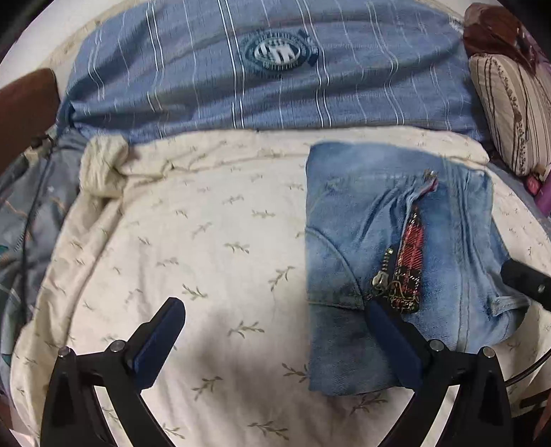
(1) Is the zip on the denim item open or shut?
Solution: Partly open
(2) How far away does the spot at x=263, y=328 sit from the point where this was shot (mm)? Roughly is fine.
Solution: 144 mm
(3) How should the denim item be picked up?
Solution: Pinch a fold of fabric, away from the zip
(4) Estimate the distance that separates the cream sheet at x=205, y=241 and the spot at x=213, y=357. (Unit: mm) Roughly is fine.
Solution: 114 mm
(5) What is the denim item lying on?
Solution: A cream sheet with a leaf pattern
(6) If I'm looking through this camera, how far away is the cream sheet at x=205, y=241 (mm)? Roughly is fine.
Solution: 209 mm
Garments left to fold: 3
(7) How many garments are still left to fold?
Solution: There are 3 garments left to fold.
